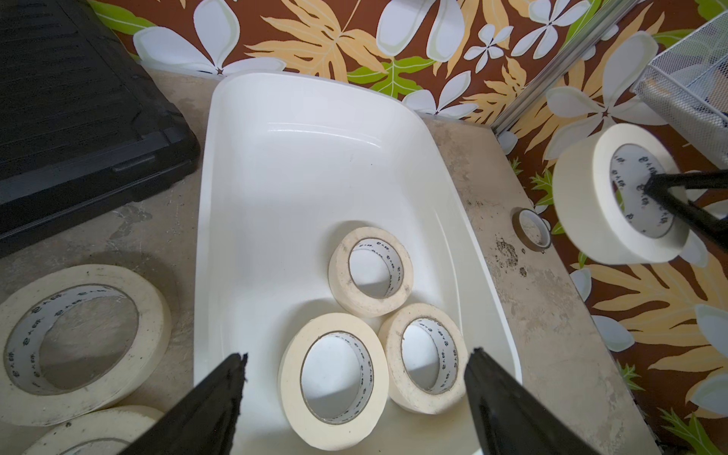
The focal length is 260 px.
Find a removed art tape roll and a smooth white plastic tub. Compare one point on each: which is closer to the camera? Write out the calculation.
Removed art tape roll: pixel (612, 232), depth ≈ 20.4 cm
Smooth white plastic tub: pixel (324, 162), depth ≈ 43.3 cm
Compare the depths: 20.4 < 43.3
Closer to the camera: removed art tape roll
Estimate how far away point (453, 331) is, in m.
0.337
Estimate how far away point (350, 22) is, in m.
0.445
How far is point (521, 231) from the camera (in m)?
0.537
